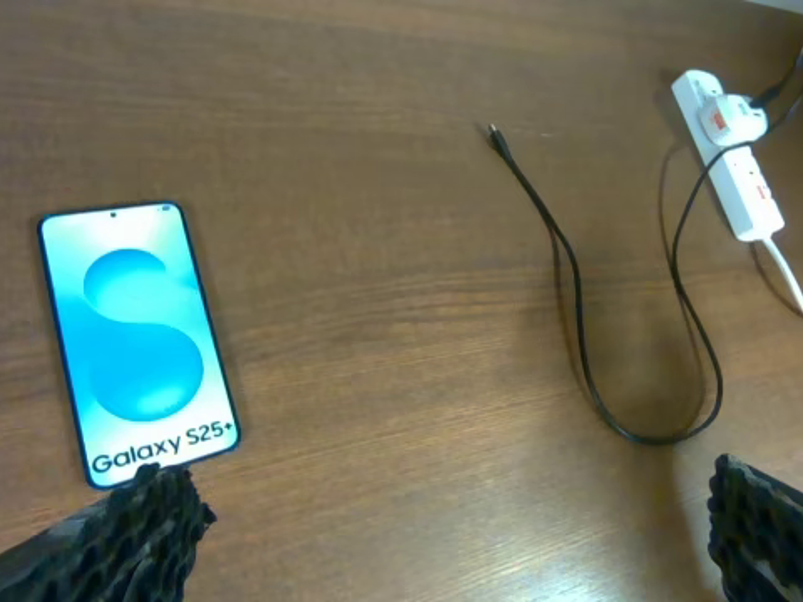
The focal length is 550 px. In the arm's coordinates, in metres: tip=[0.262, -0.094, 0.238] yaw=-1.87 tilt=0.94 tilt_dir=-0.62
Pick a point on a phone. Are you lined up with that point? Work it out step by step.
Phone: pixel (144, 367)
Spot straight below the gripper: (277, 524)
Gap right in the image ≈ -0.083 m
Gap up in the image ≈ 0.079 m
Image right, in the arm's axes = (cos(yaw), sin(yaw)) = (cos(-1.87), sin(-1.87)) = (-0.295, -0.956)
Image up, in the arm's axes = (-sin(yaw), cos(yaw)) = (0.956, -0.295)
Move = gap right · image right + gap up · image up = -0.083 · (-0.295, -0.956) + 0.079 · (0.956, -0.295) = (0.100, 0.056) m
Goal = tip + move = (0.262, -0.094) + (0.100, 0.056) = (0.362, -0.038) m
Length of the move = √(0.100² + 0.056²) = 0.115 m
Lined up (within 0.02 m)? 0.115 ≥ 0.02, so no
